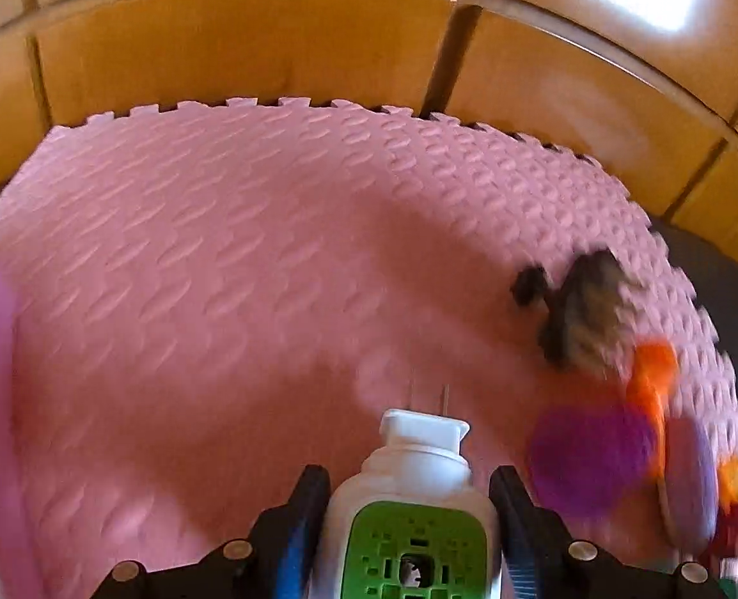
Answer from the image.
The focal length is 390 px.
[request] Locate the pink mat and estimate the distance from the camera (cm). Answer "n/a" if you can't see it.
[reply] [207, 282], 17.7 centimetres
